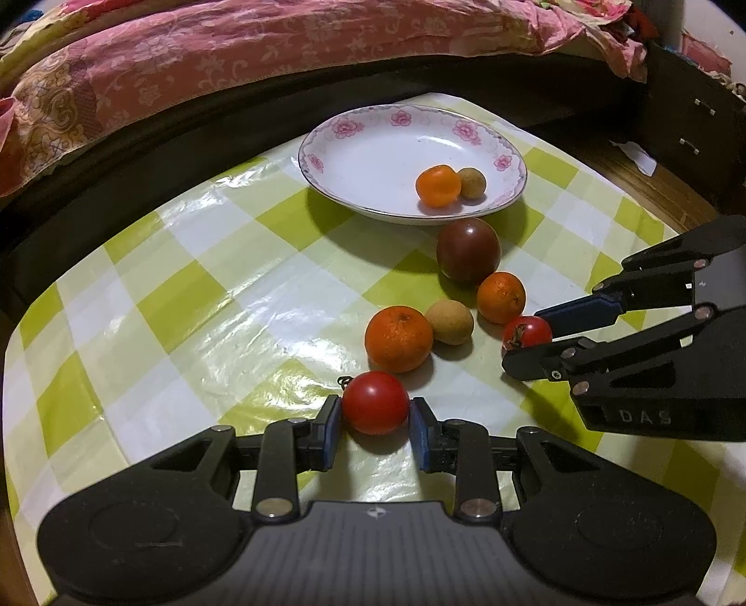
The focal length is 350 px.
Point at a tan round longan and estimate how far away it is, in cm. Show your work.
Pixel: (451, 322)
Edge pixels: (442, 299), (460, 344)
Size in the image = sqrt((460 - 442)**2 + (344 - 299)**2) = 48 px
Real size ~ 2.6 cm
Depth = focal length * real size / size in the image = 350 * 2.6 / 48 = 19.0 cm
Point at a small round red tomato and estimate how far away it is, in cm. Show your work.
Pixel: (376, 403)
Edge pixels: (342, 402), (409, 402)
Size in the image = 409 - 342 = 67 px
Real size ~ 2.9 cm
Depth = focal length * real size / size in the image = 350 * 2.9 / 67 = 15.1 cm
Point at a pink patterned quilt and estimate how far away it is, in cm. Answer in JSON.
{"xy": [280, 51], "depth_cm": 24.1}
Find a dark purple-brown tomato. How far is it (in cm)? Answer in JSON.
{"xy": [467, 251], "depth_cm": 18.9}
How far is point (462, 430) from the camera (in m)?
0.102
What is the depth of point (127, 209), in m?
0.238
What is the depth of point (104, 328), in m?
0.183
